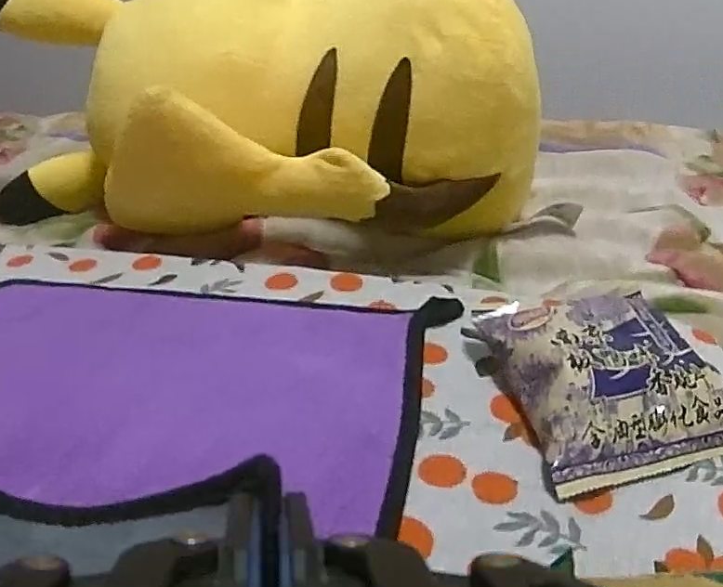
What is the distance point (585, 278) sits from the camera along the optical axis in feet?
1.650

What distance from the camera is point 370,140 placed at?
499mm

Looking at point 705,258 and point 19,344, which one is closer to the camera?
point 19,344

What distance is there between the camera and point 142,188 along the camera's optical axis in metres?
0.483

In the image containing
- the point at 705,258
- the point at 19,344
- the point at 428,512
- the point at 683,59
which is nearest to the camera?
the point at 428,512

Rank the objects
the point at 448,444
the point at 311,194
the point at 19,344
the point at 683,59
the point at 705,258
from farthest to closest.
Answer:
the point at 683,59 > the point at 705,258 > the point at 311,194 > the point at 19,344 > the point at 448,444

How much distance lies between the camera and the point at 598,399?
297mm

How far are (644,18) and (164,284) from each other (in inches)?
53.81

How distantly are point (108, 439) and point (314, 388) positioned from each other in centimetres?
10.3

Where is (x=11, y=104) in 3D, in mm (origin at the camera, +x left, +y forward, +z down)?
(985, 1744, -566)

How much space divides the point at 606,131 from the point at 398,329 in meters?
0.536

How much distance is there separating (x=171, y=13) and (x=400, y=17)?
187 mm

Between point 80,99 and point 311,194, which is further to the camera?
point 80,99

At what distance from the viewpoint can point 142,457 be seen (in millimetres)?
286

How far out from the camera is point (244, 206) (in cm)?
48.6

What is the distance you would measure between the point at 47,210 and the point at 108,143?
0.134 metres

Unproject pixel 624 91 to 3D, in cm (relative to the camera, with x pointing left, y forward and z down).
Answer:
(-61.7, 146.6, -47.0)

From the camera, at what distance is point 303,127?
51.4cm

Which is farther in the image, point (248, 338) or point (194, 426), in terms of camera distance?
point (248, 338)

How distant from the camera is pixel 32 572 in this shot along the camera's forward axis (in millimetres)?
76

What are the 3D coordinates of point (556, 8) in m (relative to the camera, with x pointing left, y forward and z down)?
(-0.450, 1.415, -0.640)

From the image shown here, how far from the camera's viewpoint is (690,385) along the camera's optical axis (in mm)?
309

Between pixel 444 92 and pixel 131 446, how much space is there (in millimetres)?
325
